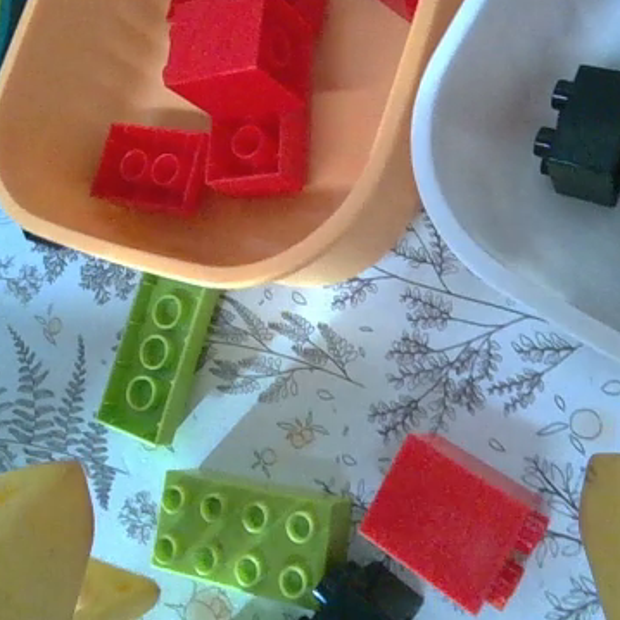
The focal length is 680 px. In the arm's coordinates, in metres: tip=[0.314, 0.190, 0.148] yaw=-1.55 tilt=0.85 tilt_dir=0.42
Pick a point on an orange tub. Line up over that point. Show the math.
Orange tub: pixel (47, 151)
Spot straight below the gripper: (486, 477)
Error right in the image ≈ -0.155 m
Error up in the image ≈ 0.122 m
Image right, in the arm's axes = (cos(yaw), sin(yaw)) = (cos(-1.55), sin(-1.55)) = (0.021, -1.000)
Image up, in the arm's axes = (-sin(yaw), cos(yaw)) = (1.000, 0.021)
Move = error right × image right + error up × image up = -0.155 × (0.021, -1.000) + 0.122 × (1.000, 0.021) = (0.119, 0.158) m
Target = tip + move = (0.314, 0.190) + (0.119, 0.158) = (0.433, 0.348) m
Length of the move = √(0.119² + 0.158²) = 0.198 m
Already lined up (within 0.02 m)? 0.198 ≥ 0.02, so no
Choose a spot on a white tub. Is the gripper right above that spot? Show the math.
White tub: pixel (496, 168)
Spot straight below the gripper: (486, 477)
Error right in the image ≈ 0.011 m
Error up in the image ≈ 0.092 m
Image right, in the arm's axes = (cos(yaw), sin(yaw)) = (cos(-1.55), sin(-1.55)) = (0.021, -1.000)
Image up, in the arm's axes = (-sin(yaw), cos(yaw)) = (1.000, 0.021)
Move = error right × image right + error up × image up = 0.011 × (0.021, -1.000) + 0.092 × (1.000, 0.021) = (0.092, -0.009) m
Target = tip + move = (0.314, 0.190) + (0.092, -0.009) = (0.406, 0.181) m
Length of the move = √(0.092² + (-0.009)²) = 0.092 m
Lined up (within 0.02 m)? 0.092 ≥ 0.02, so no
